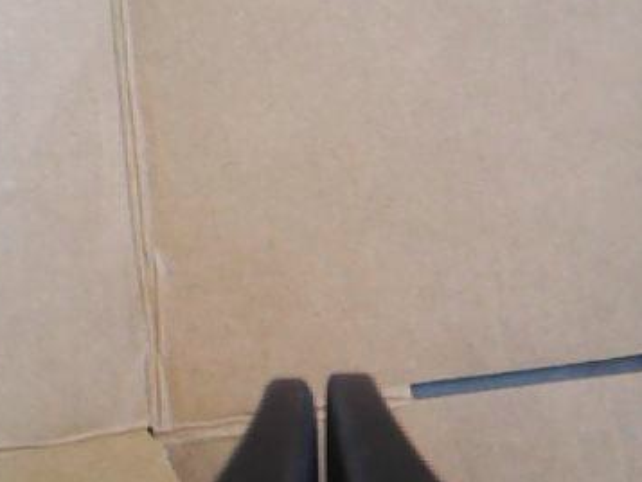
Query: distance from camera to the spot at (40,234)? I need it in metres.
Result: around 0.224m
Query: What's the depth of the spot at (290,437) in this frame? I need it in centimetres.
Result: around 9.8cm
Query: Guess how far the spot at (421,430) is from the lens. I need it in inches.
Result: around 8.6in
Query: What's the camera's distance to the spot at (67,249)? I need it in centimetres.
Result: around 22.4cm
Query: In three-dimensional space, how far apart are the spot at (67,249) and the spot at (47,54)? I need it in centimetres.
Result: around 5.3cm
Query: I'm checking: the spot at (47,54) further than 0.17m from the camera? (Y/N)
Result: Y
